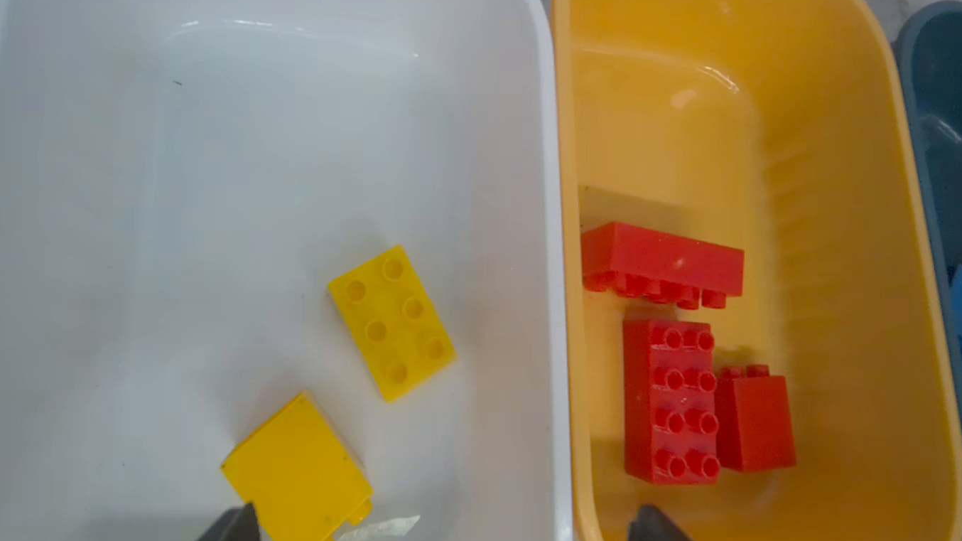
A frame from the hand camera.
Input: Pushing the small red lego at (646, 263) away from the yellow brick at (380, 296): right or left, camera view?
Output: Right.
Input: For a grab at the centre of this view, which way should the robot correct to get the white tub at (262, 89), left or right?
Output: Left.
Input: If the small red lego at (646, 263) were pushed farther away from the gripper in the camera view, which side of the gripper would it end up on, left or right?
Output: Right.
